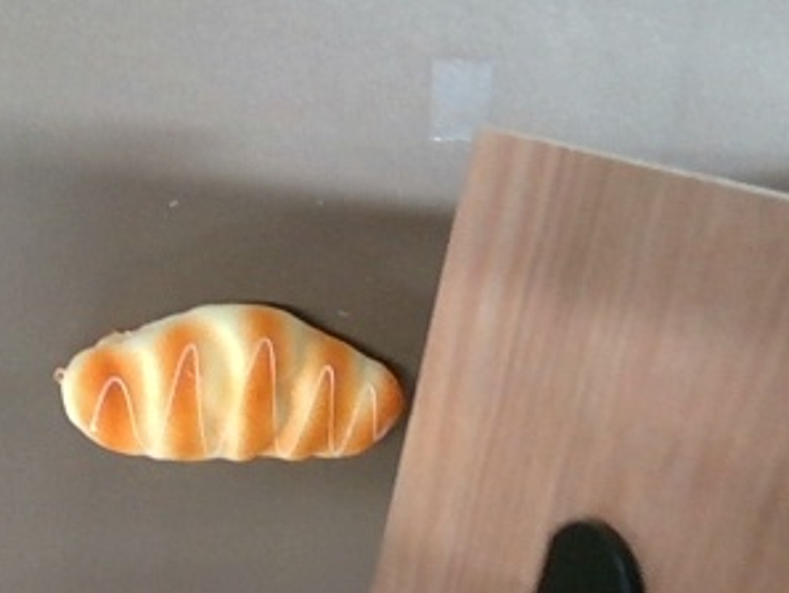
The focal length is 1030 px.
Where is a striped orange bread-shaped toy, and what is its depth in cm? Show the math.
Pixel: (234, 385)
Edge pixels: (231, 305), (231, 459)
Size in the image = 459 − 305 = 154 px
True size ≈ 5.9 cm
Depth = focal length × true size / size in the image = 1030 × 5.9 / 154 = 39.5 cm
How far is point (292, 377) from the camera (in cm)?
39.2
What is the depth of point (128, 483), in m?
0.428
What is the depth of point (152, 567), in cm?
44.4
